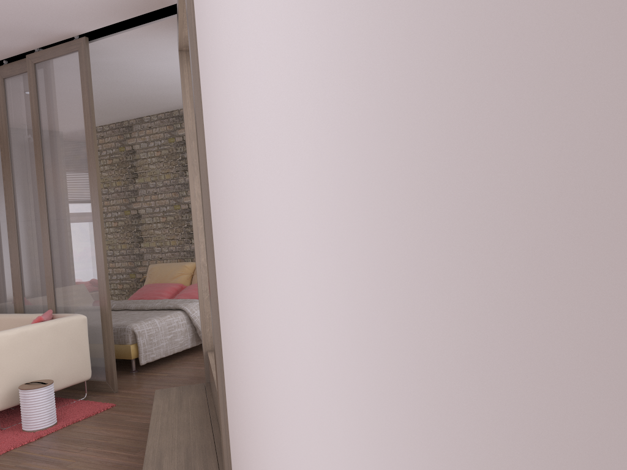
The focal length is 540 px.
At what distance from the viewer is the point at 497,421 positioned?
0.82 feet

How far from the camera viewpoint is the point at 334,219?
0.48m

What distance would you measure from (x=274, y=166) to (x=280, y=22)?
194 mm

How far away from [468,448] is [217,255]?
1.88 metres

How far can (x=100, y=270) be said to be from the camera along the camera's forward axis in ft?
16.1

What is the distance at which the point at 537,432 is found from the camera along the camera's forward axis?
0.22m

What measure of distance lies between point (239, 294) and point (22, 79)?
5071mm

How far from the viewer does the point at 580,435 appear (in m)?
0.20

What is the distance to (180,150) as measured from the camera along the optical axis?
8020 millimetres

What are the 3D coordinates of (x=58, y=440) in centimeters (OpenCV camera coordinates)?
(-180, 145, 382)

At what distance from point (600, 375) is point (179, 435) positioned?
3203 millimetres

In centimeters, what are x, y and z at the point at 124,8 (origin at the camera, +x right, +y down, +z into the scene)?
(-153, -183, 440)

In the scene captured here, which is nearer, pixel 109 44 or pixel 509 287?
pixel 509 287

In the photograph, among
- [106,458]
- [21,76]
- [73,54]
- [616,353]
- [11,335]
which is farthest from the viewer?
[21,76]

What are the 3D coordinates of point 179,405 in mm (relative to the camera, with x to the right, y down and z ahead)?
(-897, 1138, 3623)

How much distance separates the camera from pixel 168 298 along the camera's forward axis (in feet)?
24.2

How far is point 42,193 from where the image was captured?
17.1 ft

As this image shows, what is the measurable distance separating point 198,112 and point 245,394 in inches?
49.8

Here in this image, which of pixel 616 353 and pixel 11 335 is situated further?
pixel 11 335

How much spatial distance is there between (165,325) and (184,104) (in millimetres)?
2725

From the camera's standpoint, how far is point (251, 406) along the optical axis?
1.29 metres

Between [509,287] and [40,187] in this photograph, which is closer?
[509,287]

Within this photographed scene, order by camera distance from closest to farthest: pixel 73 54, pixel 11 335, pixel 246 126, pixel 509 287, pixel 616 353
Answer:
1. pixel 616 353
2. pixel 509 287
3. pixel 246 126
4. pixel 11 335
5. pixel 73 54
